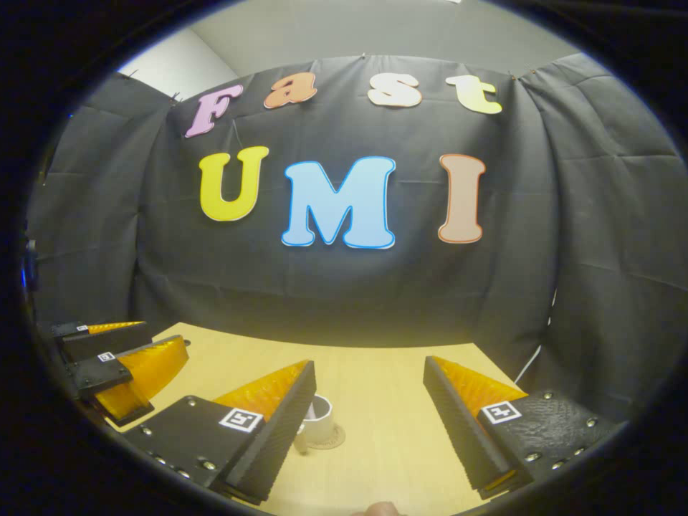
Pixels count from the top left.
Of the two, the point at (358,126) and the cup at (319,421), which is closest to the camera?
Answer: cup at (319,421)
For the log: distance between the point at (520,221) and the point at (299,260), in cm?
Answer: 73.7
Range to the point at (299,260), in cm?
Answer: 73.1
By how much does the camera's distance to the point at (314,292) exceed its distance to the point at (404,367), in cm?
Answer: 17.0
